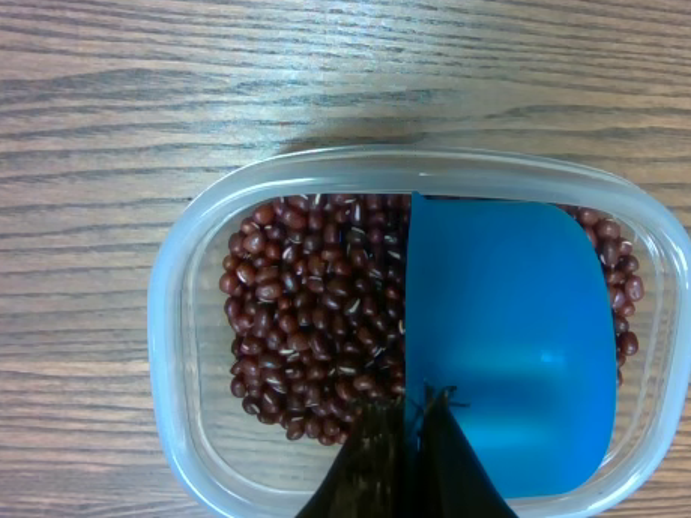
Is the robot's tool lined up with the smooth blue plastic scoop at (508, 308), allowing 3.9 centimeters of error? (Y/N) Y.
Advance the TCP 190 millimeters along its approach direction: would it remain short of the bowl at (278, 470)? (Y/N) N.
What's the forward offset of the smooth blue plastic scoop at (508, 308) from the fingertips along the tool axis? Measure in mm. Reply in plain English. The approach-axis offset between the TCP and the smooth blue plastic scoop at (508, 308) is 34 millimeters.
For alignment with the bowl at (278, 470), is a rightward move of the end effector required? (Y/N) N.
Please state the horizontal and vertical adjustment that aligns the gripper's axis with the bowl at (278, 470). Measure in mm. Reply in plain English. To center the bowl at (278, 470) on the tool axis, the gripper moves 67 millimeters left and 120 millimeters down.
